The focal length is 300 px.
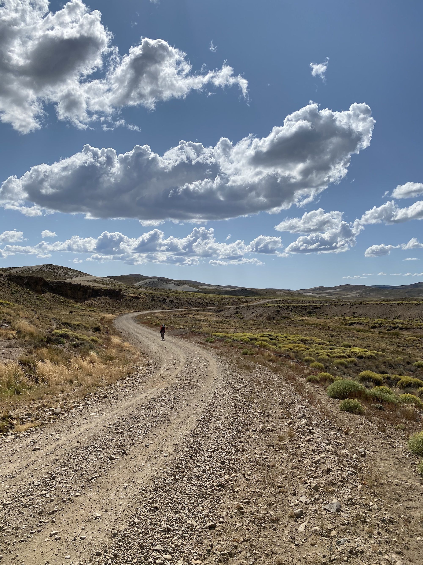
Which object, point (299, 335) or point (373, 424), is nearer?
point (373, 424)

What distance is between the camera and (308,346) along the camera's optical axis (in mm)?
31109

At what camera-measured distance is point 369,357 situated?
91.4 feet

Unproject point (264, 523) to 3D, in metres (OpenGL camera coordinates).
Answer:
(1.04, -4.75, -5.83)

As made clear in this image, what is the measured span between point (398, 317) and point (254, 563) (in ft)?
292

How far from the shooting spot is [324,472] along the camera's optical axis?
7.35 meters

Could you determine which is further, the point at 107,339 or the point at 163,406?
the point at 107,339

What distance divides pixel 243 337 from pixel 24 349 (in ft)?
74.2

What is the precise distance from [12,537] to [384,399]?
1348 centimetres

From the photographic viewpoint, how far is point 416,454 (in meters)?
8.20

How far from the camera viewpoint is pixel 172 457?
26.7 ft

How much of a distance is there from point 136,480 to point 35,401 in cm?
723

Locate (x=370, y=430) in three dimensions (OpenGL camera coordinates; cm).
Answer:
(534, -496, -992)

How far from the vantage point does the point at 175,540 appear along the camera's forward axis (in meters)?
5.28

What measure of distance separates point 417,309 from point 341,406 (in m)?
83.2

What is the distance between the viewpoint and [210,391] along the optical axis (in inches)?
575

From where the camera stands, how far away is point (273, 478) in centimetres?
732

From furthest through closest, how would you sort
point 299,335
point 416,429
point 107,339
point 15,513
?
1. point 299,335
2. point 107,339
3. point 416,429
4. point 15,513

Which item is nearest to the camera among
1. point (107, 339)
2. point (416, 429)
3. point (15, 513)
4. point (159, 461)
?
point (15, 513)

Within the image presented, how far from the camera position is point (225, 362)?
2191 centimetres

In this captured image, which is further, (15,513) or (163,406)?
(163,406)

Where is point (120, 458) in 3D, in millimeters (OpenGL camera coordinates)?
(-2482, -4780, -8047)

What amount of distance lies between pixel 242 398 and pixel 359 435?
5.22 m
